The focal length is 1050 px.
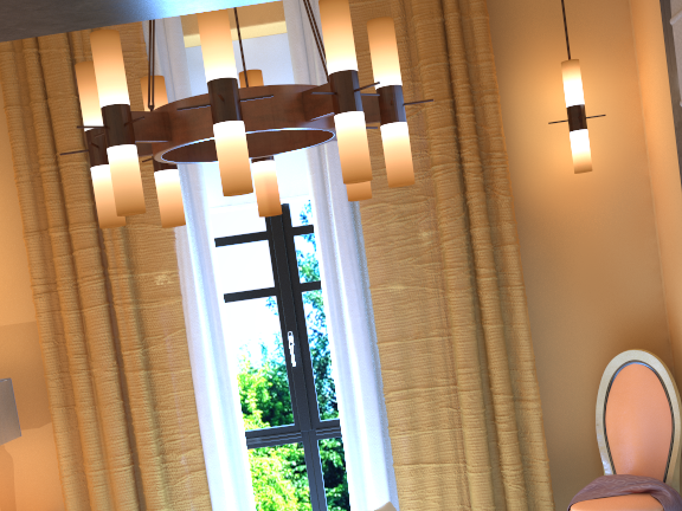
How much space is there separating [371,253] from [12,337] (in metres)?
1.90

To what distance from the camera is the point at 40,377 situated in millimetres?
5375

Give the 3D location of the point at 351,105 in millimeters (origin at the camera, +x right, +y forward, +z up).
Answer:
(29, 3083, 429)

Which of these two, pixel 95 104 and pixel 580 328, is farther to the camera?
pixel 580 328

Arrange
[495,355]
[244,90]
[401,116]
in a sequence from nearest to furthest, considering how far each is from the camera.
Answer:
[244,90] → [401,116] → [495,355]

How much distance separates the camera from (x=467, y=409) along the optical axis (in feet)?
16.7

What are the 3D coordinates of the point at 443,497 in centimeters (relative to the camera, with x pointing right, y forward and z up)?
(51, 517, -121)

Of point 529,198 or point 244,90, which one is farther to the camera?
point 529,198

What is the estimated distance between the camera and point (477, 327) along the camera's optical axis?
518cm

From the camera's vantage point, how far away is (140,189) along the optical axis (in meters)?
3.12

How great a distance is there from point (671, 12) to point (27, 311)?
3382 millimetres

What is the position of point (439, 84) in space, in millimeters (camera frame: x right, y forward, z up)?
(474, 5137, 814)

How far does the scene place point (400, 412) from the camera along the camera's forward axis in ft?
17.0

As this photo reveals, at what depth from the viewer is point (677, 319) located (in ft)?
16.8

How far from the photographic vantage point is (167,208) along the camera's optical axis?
377 cm

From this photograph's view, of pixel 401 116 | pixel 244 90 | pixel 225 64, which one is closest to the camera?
pixel 225 64

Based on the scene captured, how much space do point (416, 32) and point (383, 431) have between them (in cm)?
196

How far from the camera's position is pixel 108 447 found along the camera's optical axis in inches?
202

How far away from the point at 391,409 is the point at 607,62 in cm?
204

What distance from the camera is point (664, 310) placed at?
5.30 m

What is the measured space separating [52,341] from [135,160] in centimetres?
234

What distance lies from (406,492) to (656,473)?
1212 millimetres

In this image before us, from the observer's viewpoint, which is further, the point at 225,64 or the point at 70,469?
the point at 70,469
